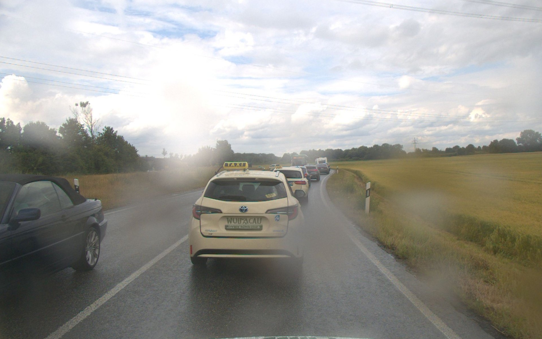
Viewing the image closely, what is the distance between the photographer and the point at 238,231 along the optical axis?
6.17 meters

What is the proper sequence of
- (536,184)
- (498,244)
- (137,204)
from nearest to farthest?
(498,244) → (137,204) → (536,184)

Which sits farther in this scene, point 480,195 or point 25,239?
point 480,195

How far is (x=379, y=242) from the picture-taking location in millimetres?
9491

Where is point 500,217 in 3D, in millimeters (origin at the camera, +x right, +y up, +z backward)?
(7898, -1585, -15721)

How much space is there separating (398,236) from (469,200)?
50.7 ft

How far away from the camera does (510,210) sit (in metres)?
18.4

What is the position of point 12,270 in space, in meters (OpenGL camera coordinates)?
(-2.68, -0.99, -4.78)

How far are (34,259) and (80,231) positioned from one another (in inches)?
41.9

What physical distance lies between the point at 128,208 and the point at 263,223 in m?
11.4

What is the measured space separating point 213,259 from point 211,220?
0.49m

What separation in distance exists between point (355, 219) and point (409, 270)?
20.3 ft

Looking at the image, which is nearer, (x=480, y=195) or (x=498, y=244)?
(x=498, y=244)

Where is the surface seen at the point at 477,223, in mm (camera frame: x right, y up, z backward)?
(6729, -1664, -14872)

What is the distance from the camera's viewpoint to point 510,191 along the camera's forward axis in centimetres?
2801

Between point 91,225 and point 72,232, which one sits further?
point 91,225

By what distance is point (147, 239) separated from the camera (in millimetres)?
9653

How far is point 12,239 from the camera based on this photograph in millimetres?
4767

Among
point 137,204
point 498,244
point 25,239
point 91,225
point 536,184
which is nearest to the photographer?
point 25,239

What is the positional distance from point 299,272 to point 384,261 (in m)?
1.86

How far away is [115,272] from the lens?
24.8 ft

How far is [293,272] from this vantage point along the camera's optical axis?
648 cm

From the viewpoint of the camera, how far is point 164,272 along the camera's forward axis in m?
6.58
